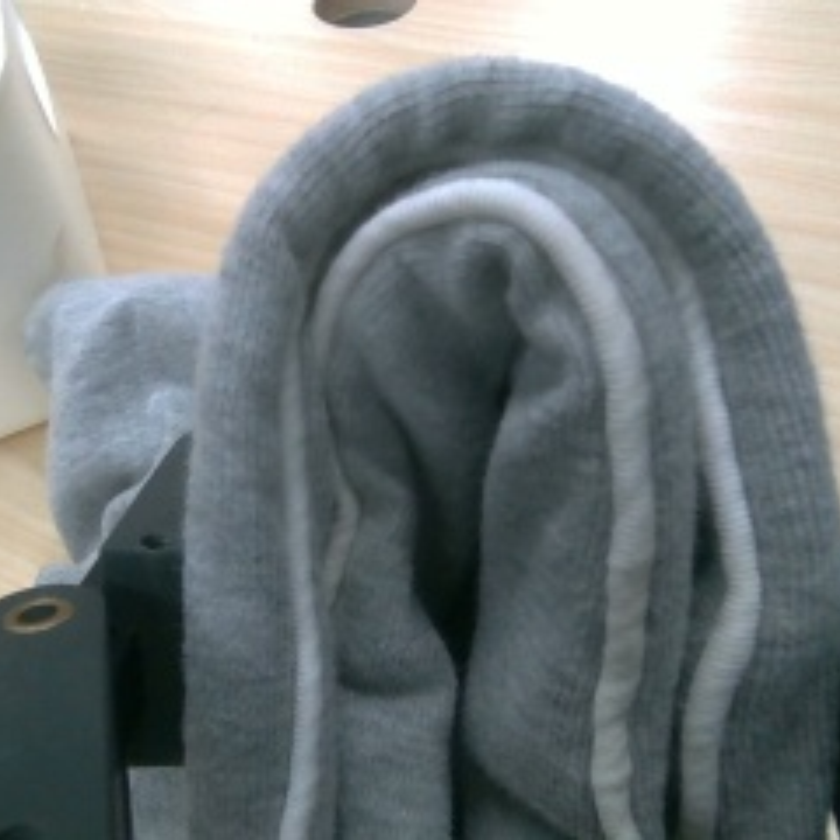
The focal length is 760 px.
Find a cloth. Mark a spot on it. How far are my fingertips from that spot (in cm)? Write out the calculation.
Where the fingertips would meet: pixel (433, 464), depth ≈ 11.2 cm
Cloth: pixel (519, 586), depth ≈ 6.9 cm
Ahead = object depth - fingertip depth = 6.9 - 11.2 = -4.3 cm
Right of the fingertips ≈ 0.4 cm
Down from the fingertips ≈ 0.8 cm
Straight-line distance = √(ahead² + right² + down²) = √((-4.3)² + 0.4² + 0.8²) = 4.4 cm
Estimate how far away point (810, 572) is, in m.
0.063
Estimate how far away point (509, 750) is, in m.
0.069
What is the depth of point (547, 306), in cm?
6.2
